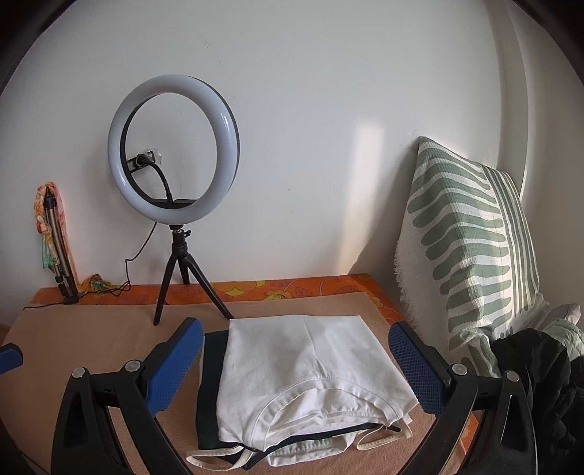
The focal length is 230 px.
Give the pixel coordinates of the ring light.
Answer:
(173, 154)

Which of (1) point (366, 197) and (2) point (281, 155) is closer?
(2) point (281, 155)

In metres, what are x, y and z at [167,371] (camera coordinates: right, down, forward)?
(-0.054, 0.050, 0.074)

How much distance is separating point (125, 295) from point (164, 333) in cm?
21.0

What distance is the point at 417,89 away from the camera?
0.401 m

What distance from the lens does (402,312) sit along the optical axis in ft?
1.736

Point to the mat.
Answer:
(91, 351)

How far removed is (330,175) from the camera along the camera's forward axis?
1.628 ft

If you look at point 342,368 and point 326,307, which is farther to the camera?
point 326,307

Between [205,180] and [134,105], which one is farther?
[205,180]

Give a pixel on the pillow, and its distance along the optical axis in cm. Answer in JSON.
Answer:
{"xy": [464, 249], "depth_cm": 39.4}

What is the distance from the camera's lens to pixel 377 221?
1.906ft

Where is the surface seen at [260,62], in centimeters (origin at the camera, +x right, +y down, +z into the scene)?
(-6.9, -39.5, 33.6)

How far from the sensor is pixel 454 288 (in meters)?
0.411

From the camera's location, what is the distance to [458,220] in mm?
410

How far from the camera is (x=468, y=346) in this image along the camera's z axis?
0.339 metres

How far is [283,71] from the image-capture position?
1.163 feet

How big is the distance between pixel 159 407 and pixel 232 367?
0.212 metres

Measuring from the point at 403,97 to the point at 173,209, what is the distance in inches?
22.95

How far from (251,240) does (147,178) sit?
0.294 m
